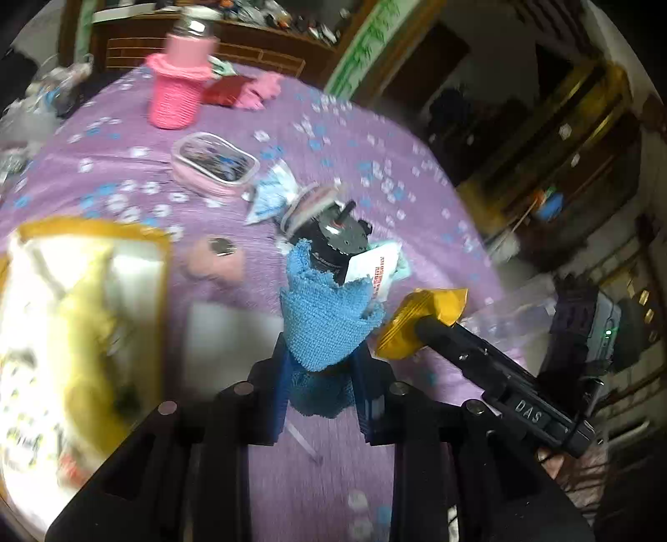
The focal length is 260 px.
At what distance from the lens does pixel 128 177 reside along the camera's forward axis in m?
0.217

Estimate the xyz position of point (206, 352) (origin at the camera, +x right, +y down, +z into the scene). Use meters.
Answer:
(-0.091, 0.062, 0.185)

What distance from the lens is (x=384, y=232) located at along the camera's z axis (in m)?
0.363

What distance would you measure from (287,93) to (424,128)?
11.091 ft

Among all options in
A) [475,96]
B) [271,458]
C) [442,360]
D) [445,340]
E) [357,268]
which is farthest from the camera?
[475,96]

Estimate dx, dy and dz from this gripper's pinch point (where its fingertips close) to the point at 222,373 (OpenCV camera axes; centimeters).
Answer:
(-7.7, 4.4, 5.2)

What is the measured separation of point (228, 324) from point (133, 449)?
162 mm

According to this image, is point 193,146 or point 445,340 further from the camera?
point 193,146

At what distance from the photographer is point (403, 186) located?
1.574 feet

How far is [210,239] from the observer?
210mm

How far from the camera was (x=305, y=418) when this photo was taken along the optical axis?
19.1 cm

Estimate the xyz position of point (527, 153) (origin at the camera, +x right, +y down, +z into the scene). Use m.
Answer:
(1.741, -1.013, 1.469)

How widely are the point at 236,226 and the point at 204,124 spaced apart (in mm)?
205

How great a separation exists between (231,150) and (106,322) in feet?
0.753

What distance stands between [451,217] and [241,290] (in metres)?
0.490

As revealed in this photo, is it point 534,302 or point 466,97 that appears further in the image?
point 466,97

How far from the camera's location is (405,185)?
1.597 ft

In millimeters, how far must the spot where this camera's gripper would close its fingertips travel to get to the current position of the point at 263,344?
97

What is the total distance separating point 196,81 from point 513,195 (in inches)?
93.61

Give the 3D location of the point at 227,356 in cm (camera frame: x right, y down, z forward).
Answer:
(-7.5, 6.7, 19.1)

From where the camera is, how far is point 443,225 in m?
0.478

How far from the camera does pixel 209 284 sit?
0.214 meters

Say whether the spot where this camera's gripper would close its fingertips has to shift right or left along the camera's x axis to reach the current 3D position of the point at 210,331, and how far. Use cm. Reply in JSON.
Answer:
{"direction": "left", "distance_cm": 9.1}

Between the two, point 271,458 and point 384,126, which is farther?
point 384,126

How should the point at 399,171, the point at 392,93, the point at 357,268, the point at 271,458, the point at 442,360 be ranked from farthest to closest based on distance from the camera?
the point at 392,93 → the point at 399,171 → the point at 442,360 → the point at 357,268 → the point at 271,458

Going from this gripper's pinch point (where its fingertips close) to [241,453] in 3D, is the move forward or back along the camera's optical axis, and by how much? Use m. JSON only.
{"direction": "back", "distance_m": 0.078}

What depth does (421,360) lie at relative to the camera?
0.913 feet
